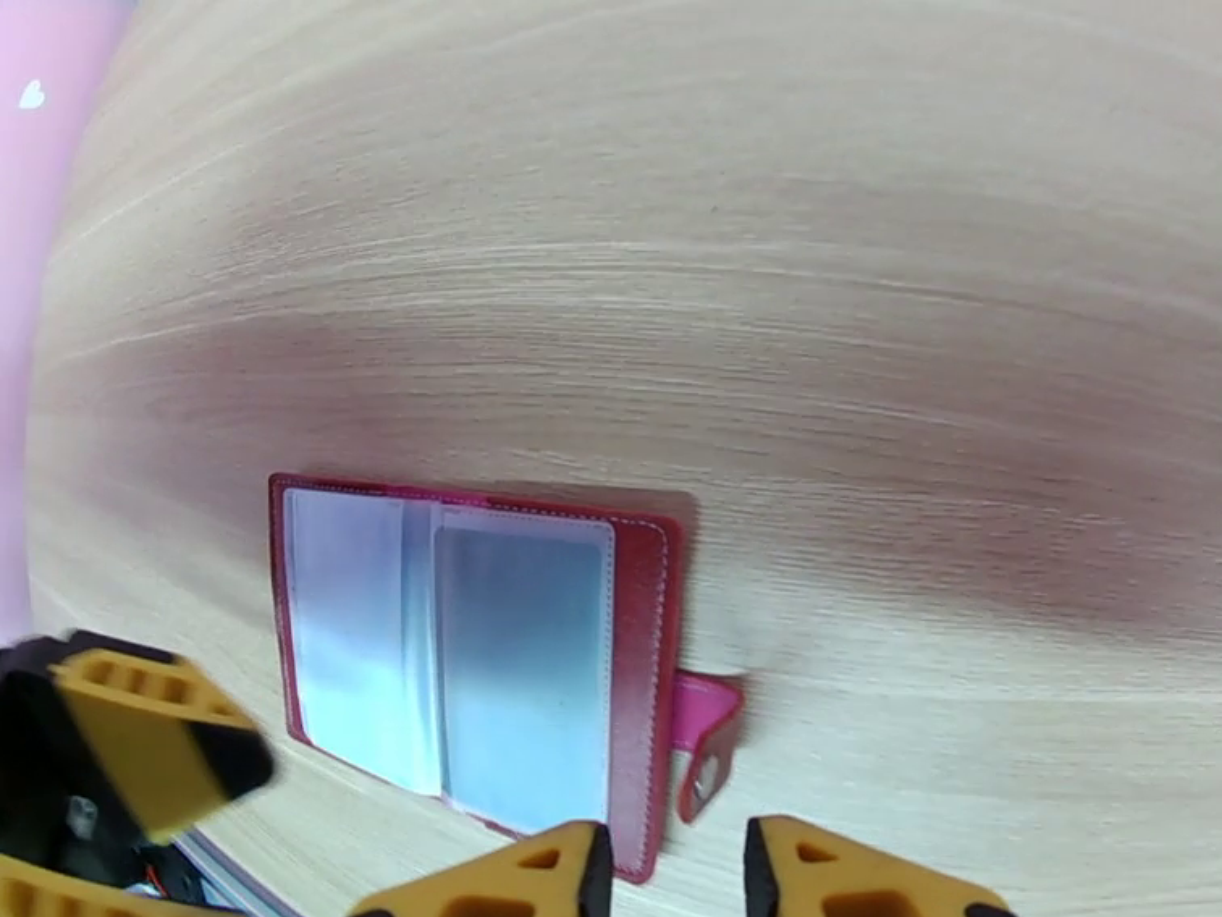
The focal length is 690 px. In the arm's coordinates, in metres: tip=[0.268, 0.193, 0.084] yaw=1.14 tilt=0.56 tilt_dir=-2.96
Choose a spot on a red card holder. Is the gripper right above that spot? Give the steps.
Red card holder: pixel (661, 709)
Where the gripper would land: (789, 697)
Offset right in the image: about -0.031 m
Offset up in the image: about -0.003 m
Image right, in the arm's axes = (cos(yaw), sin(yaw)) = (cos(1.14), sin(1.14)) = (0.418, 0.909)
Image up, in the arm's axes = (-sin(yaw), cos(yaw)) = (-0.909, 0.418)
Move = offset right * image right + offset up * image up = -0.031 * (0.418, 0.909) + (-0.003) * (-0.909, 0.418) = (-0.010, -0.029) m
New position = tip + move = (0.268, 0.193) + (-0.010, -0.029) = (0.258, 0.164) m
Distance to move = sqrt((-0.010)^2 + (-0.029)^2) = 0.031 m
Lined up (within 0.02 m)? 0.031 >= 0.02, so no
